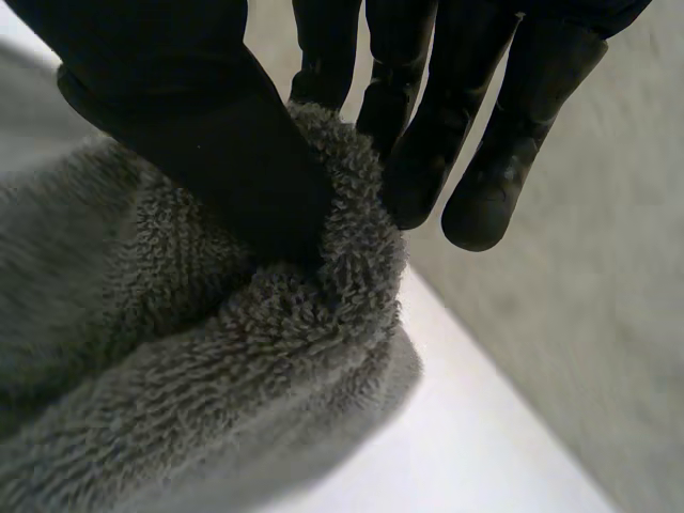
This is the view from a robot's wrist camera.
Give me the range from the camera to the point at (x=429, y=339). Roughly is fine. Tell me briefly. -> The point at (x=429, y=339) sits about 50 centimetres away.
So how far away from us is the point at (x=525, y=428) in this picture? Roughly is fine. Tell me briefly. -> The point at (x=525, y=428) sits about 50 centimetres away.
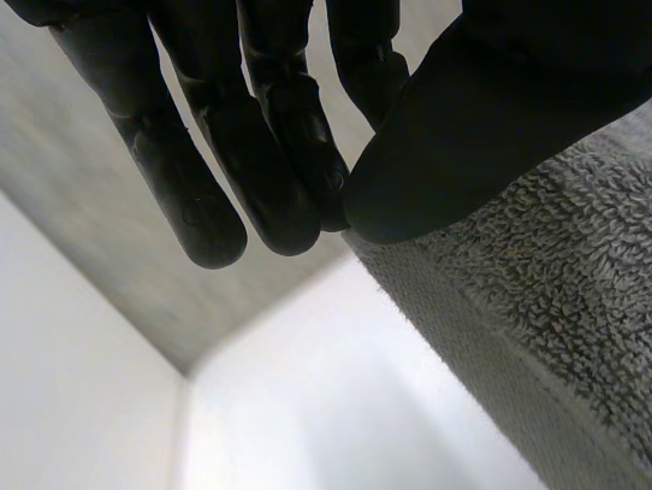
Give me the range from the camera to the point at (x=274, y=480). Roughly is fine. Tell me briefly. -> The point at (x=274, y=480) sits about 41 centimetres away.
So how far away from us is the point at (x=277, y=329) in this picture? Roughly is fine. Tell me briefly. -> The point at (x=277, y=329) sits about 65 centimetres away.
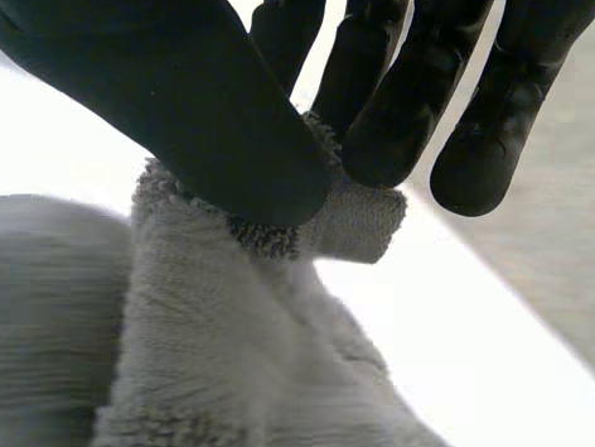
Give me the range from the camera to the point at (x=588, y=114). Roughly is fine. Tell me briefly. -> The point at (x=588, y=114) sits about 61 centimetres away.
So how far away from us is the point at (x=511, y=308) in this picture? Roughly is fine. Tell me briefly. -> The point at (x=511, y=308) sits about 60 centimetres away.
